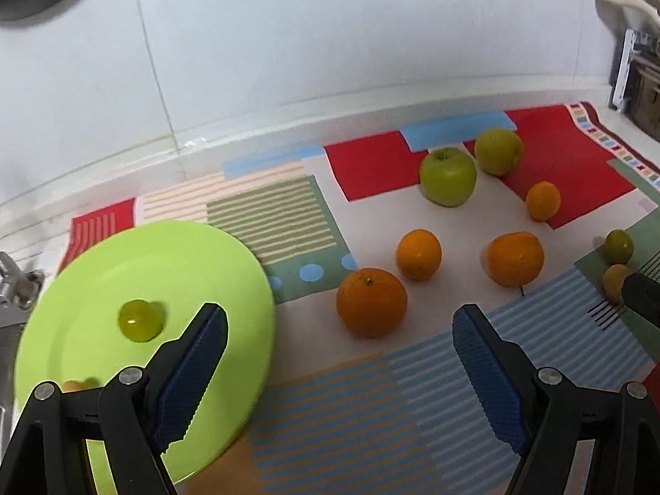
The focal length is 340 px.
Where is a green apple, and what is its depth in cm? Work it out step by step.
Location: (447, 176)
Edges: (448, 147), (448, 207)
Span in pixels = 207 − 147 = 60 px
Actual span ≈ 5.0 cm
Distance from the camera = focal length × actual span / span in pixels = 340 × 5.0 / 60 = 28.3 cm
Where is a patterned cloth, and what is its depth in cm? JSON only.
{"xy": [344, 422], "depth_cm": 15.5}
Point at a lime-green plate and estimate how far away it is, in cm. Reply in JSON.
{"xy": [168, 262], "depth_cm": 24.0}
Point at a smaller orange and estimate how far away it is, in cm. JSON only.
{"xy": [543, 200], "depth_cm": 24.6}
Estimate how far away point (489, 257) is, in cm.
20.8
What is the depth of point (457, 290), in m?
0.216
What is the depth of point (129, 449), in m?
0.046
